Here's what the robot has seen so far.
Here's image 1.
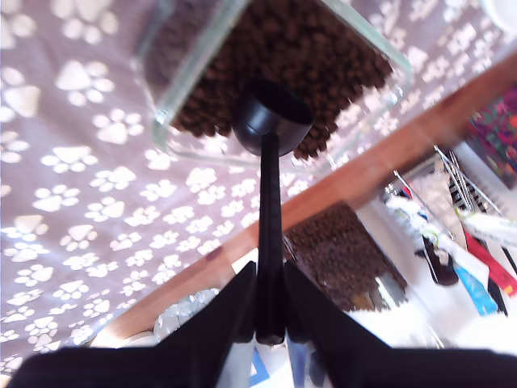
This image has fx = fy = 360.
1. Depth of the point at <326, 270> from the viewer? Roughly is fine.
577 millimeters.
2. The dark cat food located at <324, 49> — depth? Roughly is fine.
239 millimeters.
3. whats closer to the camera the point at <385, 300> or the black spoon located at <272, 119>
The black spoon located at <272, 119>.
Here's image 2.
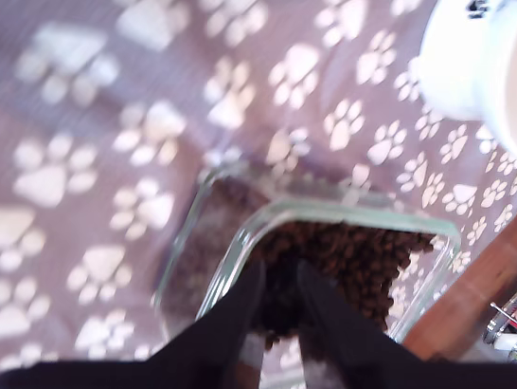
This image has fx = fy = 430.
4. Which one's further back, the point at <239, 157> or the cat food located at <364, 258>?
The cat food located at <364, 258>.
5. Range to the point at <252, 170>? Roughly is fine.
233 millimeters.
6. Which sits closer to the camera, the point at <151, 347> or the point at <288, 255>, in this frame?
The point at <288, 255>.
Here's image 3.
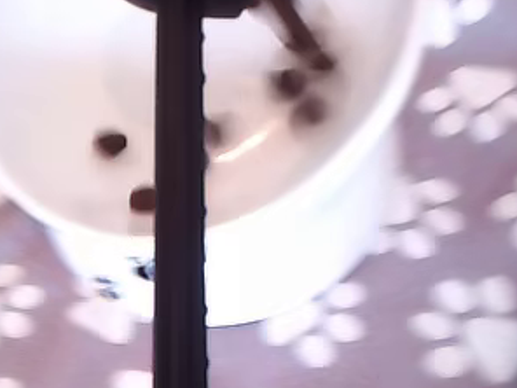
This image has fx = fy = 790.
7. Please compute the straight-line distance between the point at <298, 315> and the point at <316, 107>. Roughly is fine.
68 millimeters.
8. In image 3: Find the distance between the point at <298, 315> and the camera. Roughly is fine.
239 millimeters.
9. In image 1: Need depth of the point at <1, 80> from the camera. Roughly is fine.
192 millimeters.
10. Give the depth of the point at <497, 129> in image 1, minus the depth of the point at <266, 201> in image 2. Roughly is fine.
411 millimeters.
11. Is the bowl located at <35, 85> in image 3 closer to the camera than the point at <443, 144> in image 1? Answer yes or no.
Yes.
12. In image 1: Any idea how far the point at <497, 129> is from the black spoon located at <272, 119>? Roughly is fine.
554 millimeters.
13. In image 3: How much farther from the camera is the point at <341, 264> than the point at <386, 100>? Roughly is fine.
54 millimeters.
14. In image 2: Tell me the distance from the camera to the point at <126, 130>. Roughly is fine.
192 millimeters.
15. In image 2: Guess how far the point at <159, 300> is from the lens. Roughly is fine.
250 millimeters.
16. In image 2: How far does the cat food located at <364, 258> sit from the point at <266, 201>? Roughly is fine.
134 millimeters.
